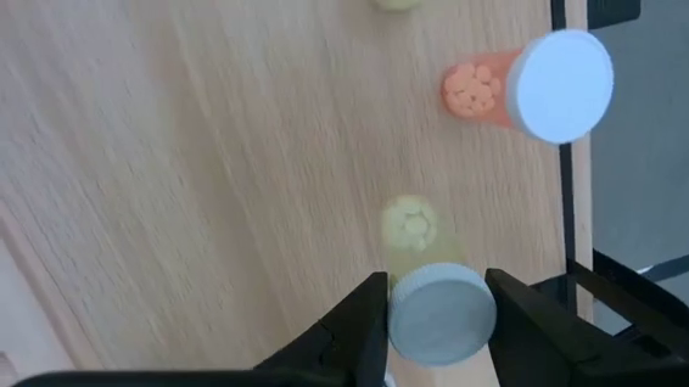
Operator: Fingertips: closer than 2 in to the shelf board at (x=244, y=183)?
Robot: No
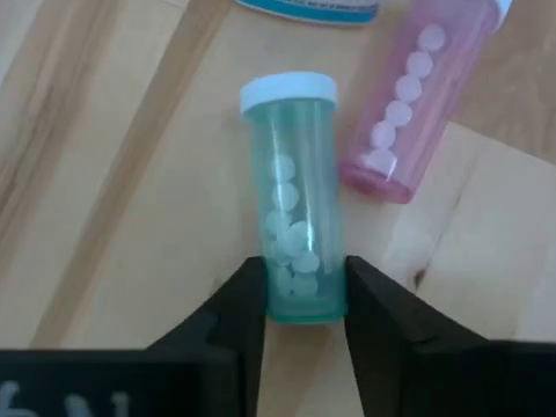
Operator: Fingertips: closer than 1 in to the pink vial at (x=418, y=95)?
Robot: No
